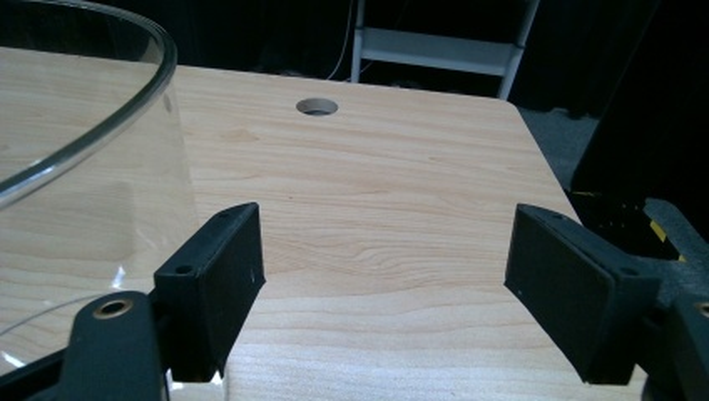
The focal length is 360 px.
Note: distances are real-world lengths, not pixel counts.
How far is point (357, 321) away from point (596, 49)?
2.099 metres

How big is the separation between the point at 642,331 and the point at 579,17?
210.6 cm

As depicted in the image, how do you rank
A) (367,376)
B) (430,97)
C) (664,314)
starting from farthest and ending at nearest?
(430,97) > (367,376) > (664,314)

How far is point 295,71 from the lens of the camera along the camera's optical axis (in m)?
2.118

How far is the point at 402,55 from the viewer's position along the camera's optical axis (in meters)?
1.707

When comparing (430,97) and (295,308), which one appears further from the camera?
(430,97)

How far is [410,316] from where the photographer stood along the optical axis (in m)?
0.218

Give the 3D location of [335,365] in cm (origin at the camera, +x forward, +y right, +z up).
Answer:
(19.2, -1.0, -8.7)

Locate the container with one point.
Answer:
(76,167)

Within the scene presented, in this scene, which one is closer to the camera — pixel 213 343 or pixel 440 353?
pixel 213 343

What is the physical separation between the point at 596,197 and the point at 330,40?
1453 millimetres

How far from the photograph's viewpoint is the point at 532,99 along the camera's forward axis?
194.9 cm

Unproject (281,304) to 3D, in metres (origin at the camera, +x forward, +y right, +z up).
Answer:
(0.218, -0.043, -0.063)

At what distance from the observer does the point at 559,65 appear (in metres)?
1.827

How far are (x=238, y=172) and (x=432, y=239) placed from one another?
0.175 metres

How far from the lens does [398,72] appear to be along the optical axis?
81.07 inches

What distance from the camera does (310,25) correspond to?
6.351 ft

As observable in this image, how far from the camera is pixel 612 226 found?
1.208 m
